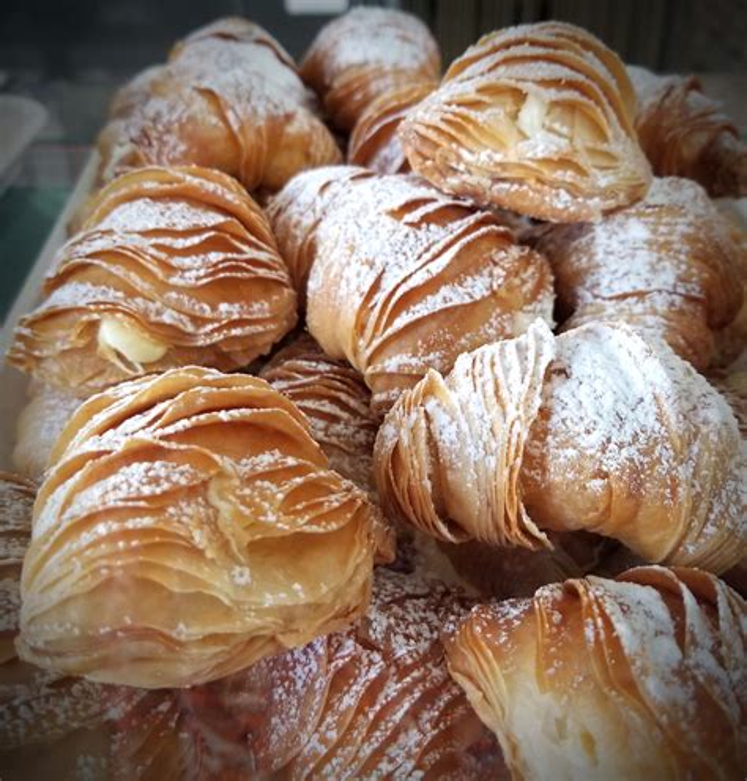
(1) Is pixel (613, 661) nearer to the point the photo was taken from than pixel (383, 586)?
Solution: yes
(2) I need to know: is pixel (509, 281) nearer the camera than pixel (208, 551) is?
Solution: no
(3) Does the shell-shaped pastry at (191, 535) lie beyond 30 cm of the camera?
Solution: yes
(4) Between the shell-shaped pastry at (191, 535) and pixel (613, 661), how far is it?
Solution: 12.2 cm
